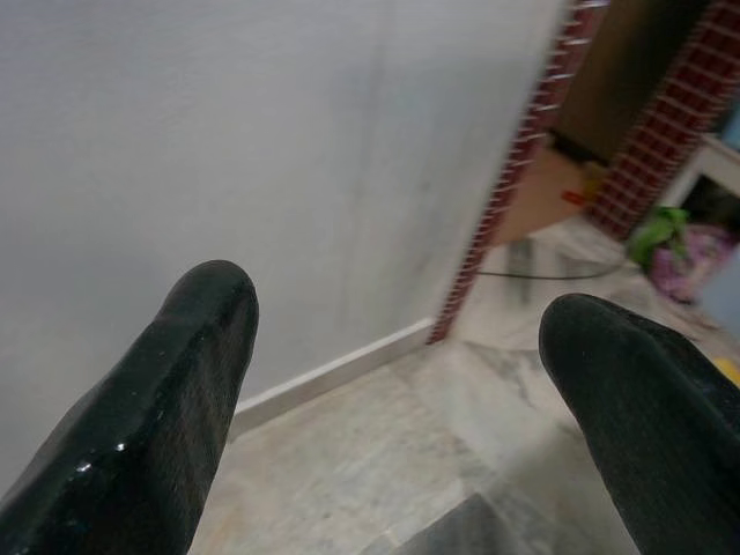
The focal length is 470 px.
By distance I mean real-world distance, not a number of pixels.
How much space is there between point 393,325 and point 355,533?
397 millimetres

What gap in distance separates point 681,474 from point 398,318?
0.932 m

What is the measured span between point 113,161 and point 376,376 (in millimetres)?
718

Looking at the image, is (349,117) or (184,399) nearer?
(184,399)

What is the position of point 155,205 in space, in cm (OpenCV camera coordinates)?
(-23.4, -7.8, 50.5)

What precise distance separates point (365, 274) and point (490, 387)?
45.1 centimetres

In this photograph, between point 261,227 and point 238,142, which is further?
point 261,227

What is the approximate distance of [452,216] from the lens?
876 mm

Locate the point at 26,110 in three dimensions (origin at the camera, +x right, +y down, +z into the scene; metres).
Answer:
(-0.287, -0.138, 0.387)

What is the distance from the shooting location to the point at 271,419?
91.7cm

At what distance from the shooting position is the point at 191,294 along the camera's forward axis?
0.084 m

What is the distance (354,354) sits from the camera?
972mm

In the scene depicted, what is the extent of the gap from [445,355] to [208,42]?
0.855 meters

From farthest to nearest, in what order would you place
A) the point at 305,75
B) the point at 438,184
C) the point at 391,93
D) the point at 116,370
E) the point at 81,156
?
the point at 438,184 > the point at 391,93 > the point at 305,75 > the point at 81,156 > the point at 116,370

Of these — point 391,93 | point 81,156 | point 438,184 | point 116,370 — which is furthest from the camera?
point 438,184

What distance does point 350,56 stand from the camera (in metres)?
0.533

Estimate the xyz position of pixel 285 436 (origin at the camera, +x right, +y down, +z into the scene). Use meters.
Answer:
(-0.170, 0.305, 0.906)

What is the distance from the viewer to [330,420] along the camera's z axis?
945 millimetres

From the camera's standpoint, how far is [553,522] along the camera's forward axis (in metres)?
0.885

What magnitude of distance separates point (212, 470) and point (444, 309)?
990 mm

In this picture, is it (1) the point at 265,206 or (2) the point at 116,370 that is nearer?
(2) the point at 116,370

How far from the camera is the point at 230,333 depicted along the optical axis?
84mm

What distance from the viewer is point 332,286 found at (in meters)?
0.791
